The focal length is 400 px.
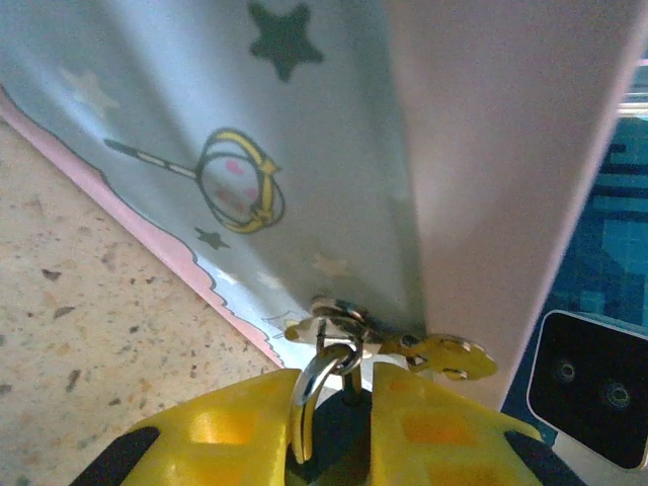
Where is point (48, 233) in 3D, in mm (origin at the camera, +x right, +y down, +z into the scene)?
(-48, -2, 68)

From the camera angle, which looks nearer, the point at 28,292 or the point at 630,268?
the point at 28,292

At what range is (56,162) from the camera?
6.8 centimetres

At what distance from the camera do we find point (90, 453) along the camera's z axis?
8.1 cm

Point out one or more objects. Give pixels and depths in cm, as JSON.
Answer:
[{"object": "padlock", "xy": [312, 383], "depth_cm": 7.5}, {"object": "table", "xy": [92, 294], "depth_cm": 7.7}]

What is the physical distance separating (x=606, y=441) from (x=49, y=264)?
6.41 inches

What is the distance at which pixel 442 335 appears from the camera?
0.242 feet

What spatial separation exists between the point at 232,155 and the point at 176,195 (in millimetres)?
19

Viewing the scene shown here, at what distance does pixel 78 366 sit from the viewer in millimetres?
76

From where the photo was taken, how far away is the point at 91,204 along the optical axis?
75mm

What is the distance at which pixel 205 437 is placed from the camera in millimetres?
67

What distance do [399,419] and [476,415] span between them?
0.01 m

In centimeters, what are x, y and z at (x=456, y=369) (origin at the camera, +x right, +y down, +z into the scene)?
(2.7, 2.6, 8.1)

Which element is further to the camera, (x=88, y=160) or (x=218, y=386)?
(x=218, y=386)

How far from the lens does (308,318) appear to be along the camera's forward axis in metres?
0.09

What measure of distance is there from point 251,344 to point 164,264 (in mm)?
51

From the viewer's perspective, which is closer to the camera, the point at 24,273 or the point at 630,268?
the point at 24,273

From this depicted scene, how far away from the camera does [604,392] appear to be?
12.8 cm
